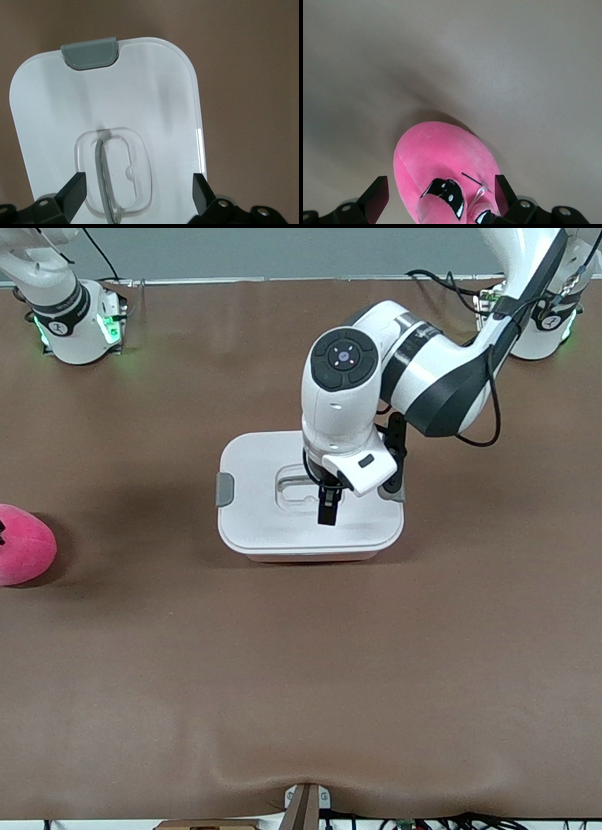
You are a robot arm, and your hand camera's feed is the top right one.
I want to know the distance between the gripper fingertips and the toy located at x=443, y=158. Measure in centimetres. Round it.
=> 6 cm
